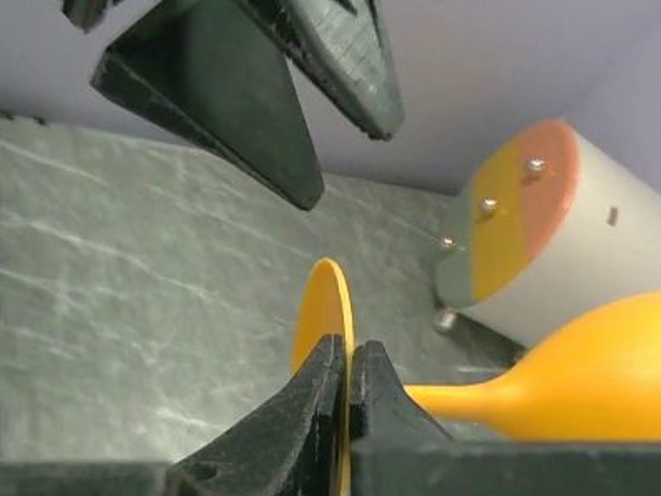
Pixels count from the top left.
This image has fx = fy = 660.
When the spot at pixel column 12, row 425 and the spot at pixel column 342, row 67 are compared by camera distance, the farther is the spot at pixel column 12, row 425.
When the spot at pixel column 422, row 224 and the spot at pixel column 650, row 387 are compared by camera distance, the farther is the spot at pixel column 422, row 224.
When the spot at pixel column 29, row 87 and the spot at pixel column 342, row 70 are compared by camera distance, the farther is the spot at pixel column 29, row 87.
Relative to the camera, the spot at pixel column 238, row 403 sits at a depth of 588 mm.
The spot at pixel column 650, row 387 lies at a distance from the spot at pixel column 238, row 403 of about 463 mm.
